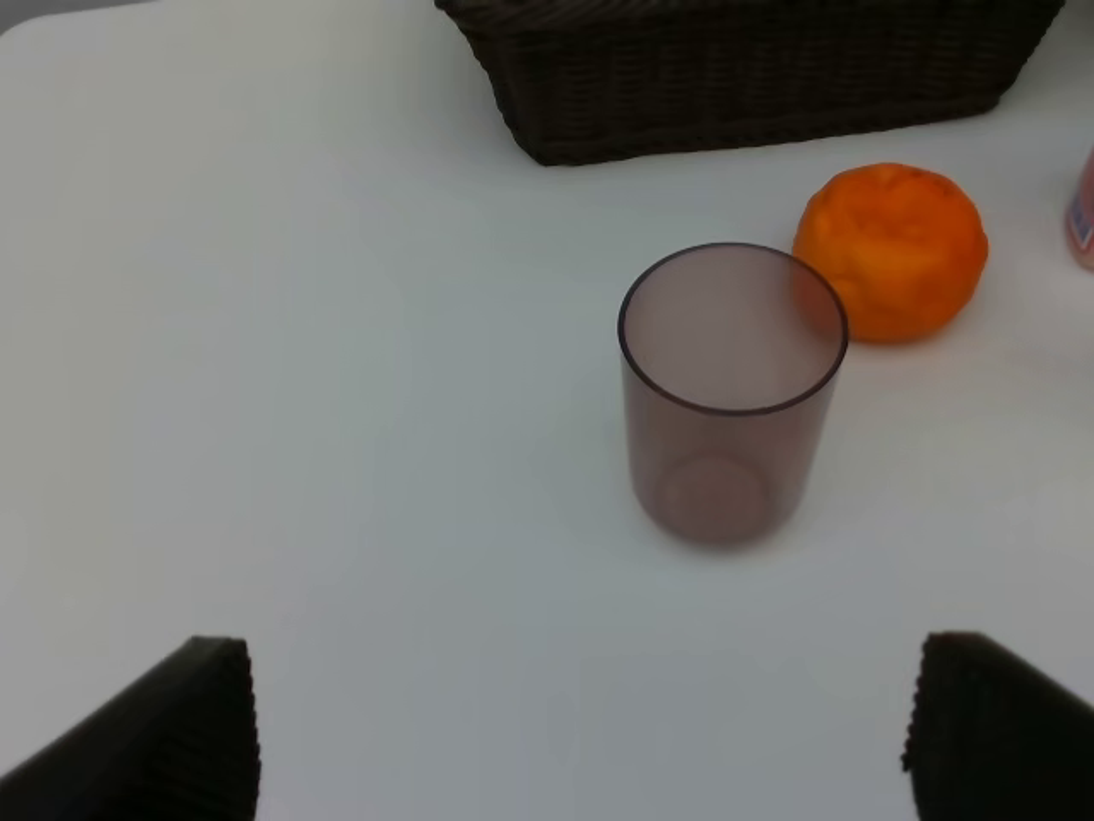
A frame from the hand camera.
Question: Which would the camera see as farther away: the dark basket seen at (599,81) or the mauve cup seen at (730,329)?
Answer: dark basket

